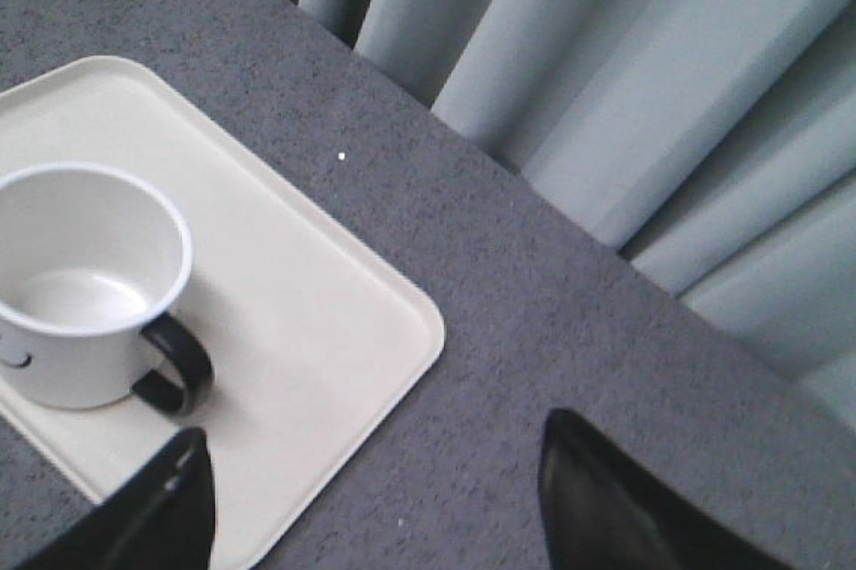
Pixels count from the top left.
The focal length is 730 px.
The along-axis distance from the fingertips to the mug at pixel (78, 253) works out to 27 centimeters.
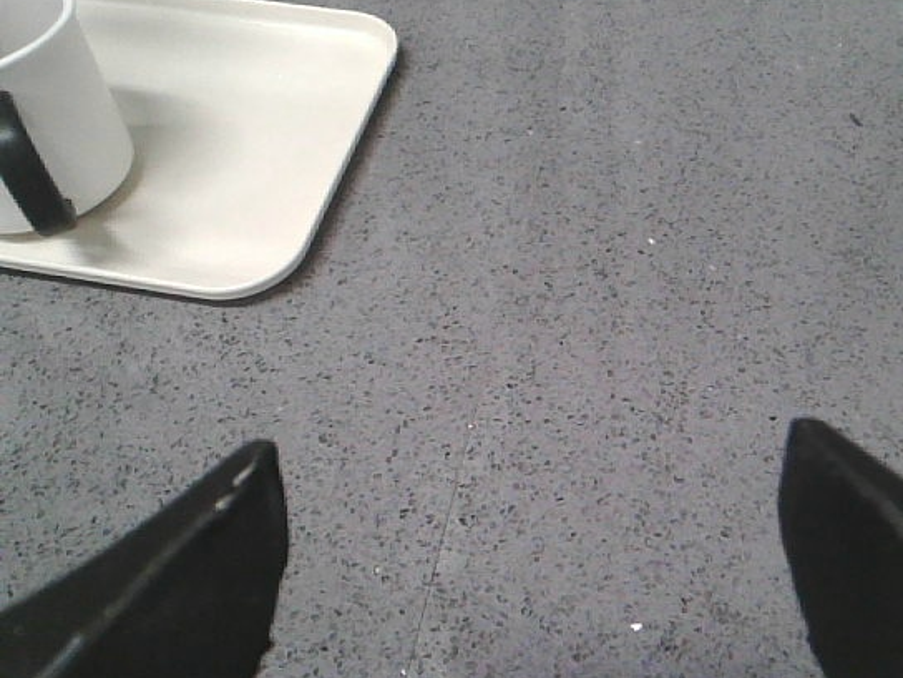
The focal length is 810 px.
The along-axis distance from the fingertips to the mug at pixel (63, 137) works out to 26 centimeters.
